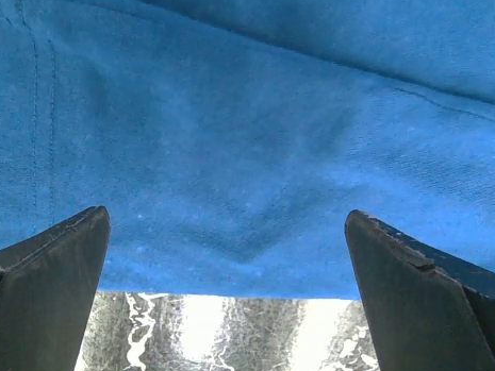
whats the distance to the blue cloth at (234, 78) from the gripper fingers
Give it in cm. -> 6
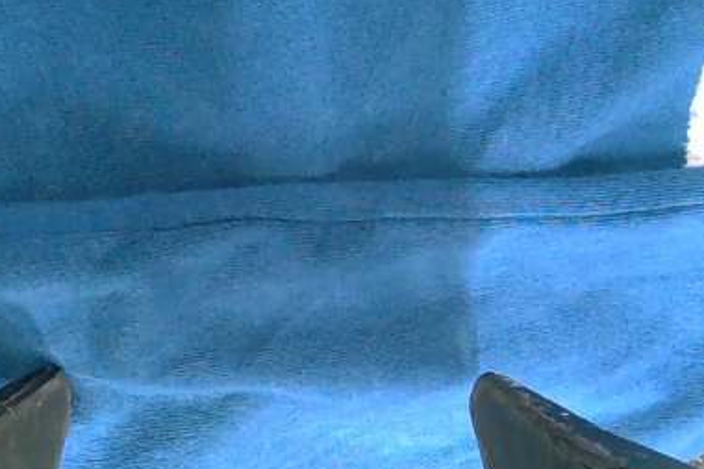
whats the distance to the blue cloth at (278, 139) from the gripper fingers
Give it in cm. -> 5
